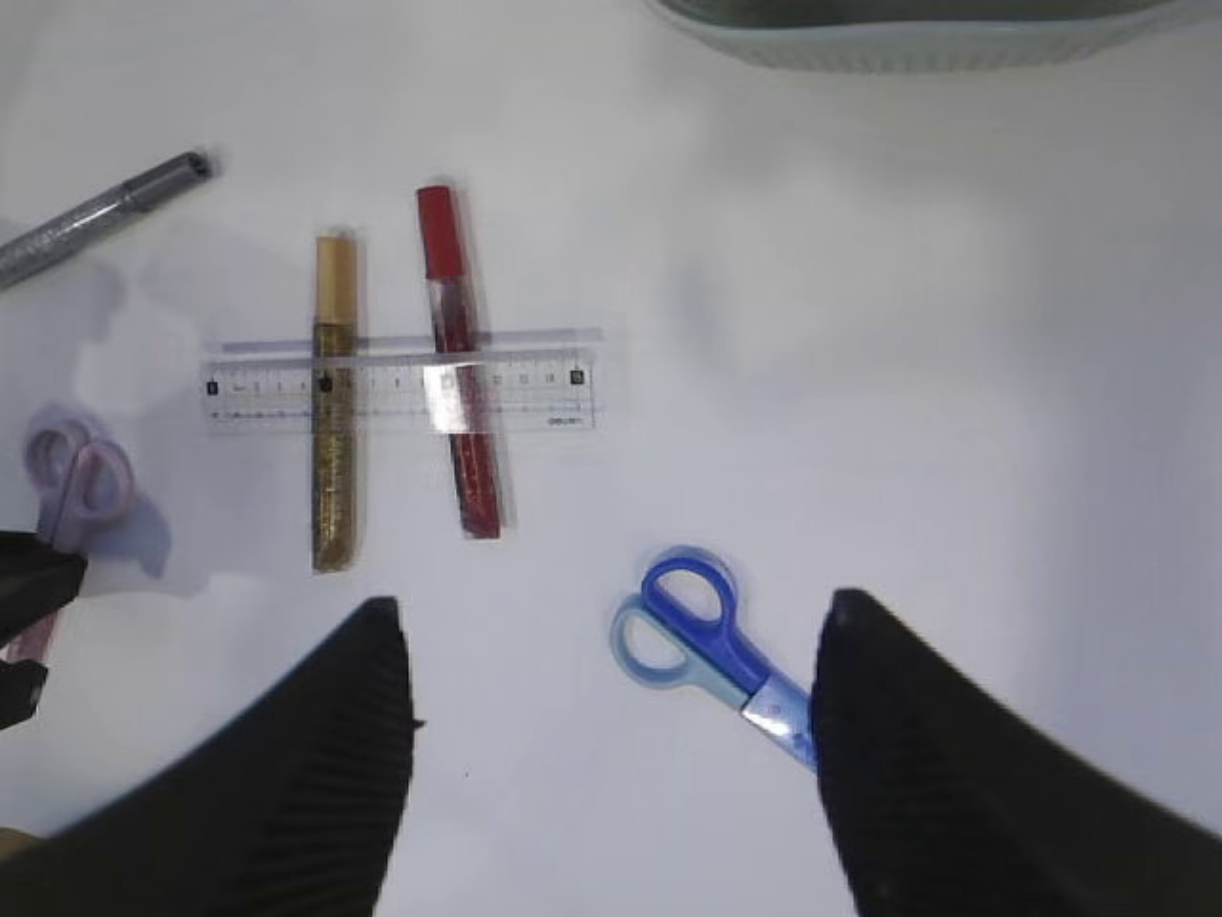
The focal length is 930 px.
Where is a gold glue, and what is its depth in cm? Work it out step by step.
Pixel: (335, 430)
Edges: (335, 232), (335, 570)
Size in the image = 570 - 232 = 338 px
Real size ~ 13.1 cm
Distance from the camera = focal length * real size / size in the image = 930 * 13.1 / 338 = 36.0 cm
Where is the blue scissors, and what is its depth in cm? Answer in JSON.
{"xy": [711, 640], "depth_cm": 33.2}
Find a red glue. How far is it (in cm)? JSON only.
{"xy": [463, 449], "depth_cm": 34.8}
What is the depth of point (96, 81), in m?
0.387
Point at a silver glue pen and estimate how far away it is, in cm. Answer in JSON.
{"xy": [105, 213], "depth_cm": 38.0}
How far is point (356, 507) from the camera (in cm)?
37.4
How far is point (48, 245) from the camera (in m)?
0.390
